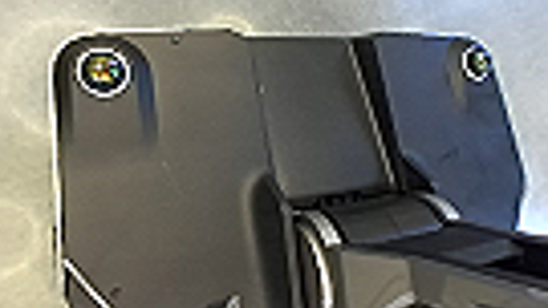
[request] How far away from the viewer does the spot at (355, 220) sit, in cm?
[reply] 38.2cm.
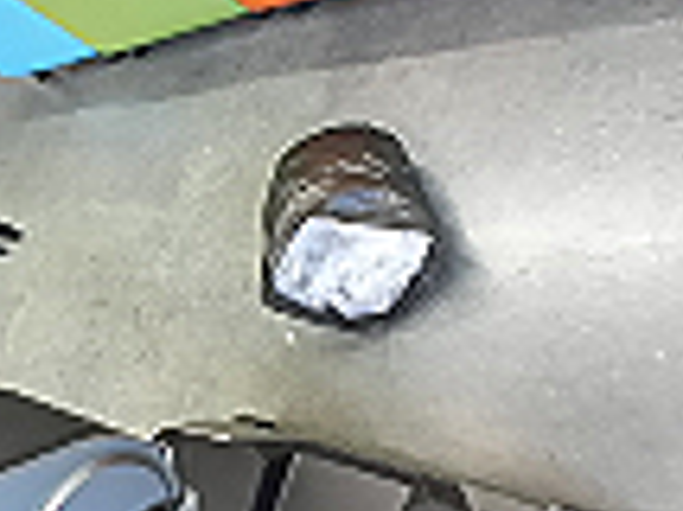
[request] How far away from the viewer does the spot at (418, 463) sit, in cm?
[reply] 89.1cm.
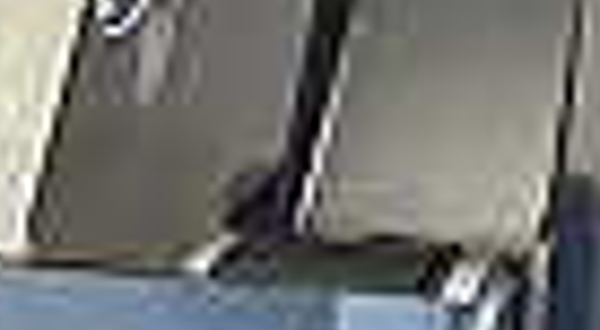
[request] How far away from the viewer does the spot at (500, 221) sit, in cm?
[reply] 46.7cm.
